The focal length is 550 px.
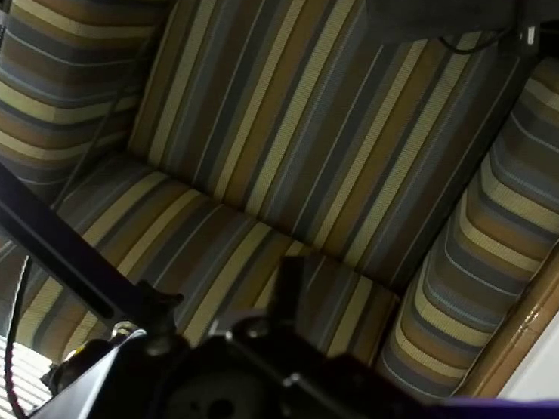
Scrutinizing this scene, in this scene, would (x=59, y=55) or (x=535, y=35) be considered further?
(x=59, y=55)

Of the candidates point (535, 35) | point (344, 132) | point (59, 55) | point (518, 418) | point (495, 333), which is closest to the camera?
point (518, 418)

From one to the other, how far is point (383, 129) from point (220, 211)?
33.4 centimetres

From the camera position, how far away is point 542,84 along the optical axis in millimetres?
726

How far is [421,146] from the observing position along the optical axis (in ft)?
3.086

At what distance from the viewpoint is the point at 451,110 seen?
0.909m

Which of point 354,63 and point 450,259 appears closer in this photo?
point 450,259

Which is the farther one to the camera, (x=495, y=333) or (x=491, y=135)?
(x=491, y=135)

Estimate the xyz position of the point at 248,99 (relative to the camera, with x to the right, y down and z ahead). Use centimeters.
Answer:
(-5.4, -19.9, 101.9)

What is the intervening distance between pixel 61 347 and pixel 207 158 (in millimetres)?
412

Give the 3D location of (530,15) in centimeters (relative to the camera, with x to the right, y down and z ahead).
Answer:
(25.5, -19.9, 53.8)

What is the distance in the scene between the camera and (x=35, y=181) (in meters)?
0.976

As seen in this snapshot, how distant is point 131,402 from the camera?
0.096 metres

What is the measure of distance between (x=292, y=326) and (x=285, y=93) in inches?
35.54

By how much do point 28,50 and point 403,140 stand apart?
60.1cm

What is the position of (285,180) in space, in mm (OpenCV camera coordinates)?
(12, -55, 1042)

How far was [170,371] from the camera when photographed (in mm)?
103

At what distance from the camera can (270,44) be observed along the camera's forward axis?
0.978 meters

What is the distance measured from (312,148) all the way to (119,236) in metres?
0.357

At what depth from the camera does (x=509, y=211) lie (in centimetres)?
73.4

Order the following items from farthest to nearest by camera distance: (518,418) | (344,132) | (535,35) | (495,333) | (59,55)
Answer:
(344,132)
(59,55)
(495,333)
(535,35)
(518,418)

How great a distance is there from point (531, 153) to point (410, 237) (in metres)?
0.327

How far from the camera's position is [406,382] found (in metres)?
0.858
